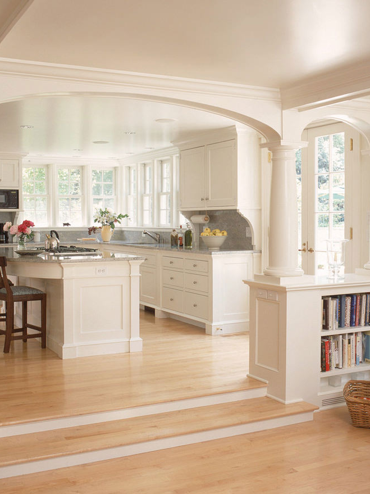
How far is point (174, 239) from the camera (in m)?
7.602
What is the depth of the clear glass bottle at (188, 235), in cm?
716.0
